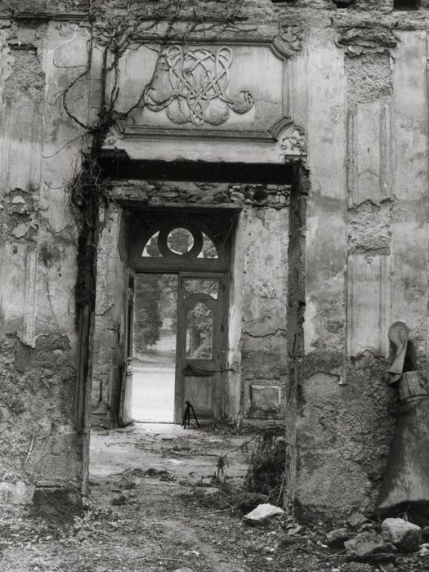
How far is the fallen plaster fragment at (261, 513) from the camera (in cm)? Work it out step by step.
Edge pixels: (244, 522), (279, 507)
Physical span ≈ 25.2 cm
Apparent span = √((279 - 244)² + (522 - 507)²) = 38 px
Focal length ≈ 700 px
Depth = focal length × physical span / apparent span = 700 × 25.2 / 38 = 464.2 cm
